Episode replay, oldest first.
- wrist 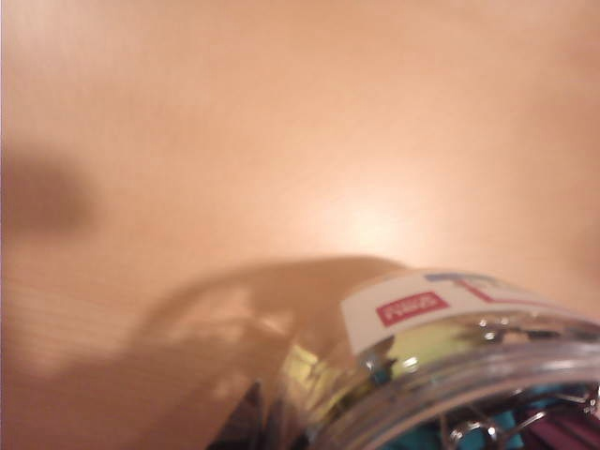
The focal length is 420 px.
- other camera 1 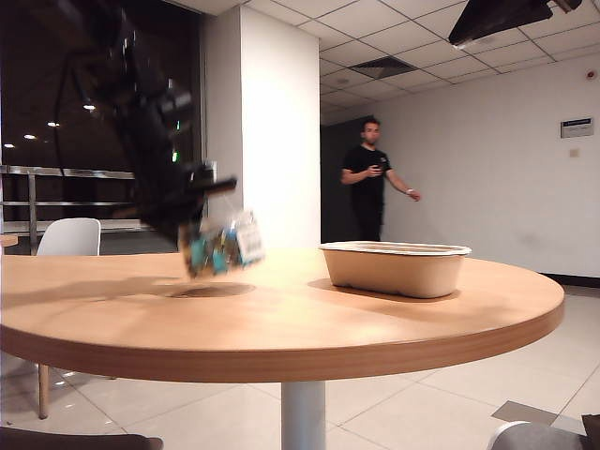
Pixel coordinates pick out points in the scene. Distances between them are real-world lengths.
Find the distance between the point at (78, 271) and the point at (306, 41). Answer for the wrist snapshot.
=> about 10.2 cm
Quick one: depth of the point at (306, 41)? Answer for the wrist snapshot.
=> about 14.0 cm
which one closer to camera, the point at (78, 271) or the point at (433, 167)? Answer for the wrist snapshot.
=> the point at (78, 271)
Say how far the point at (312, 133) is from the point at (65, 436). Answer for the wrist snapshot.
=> about 12.2 cm
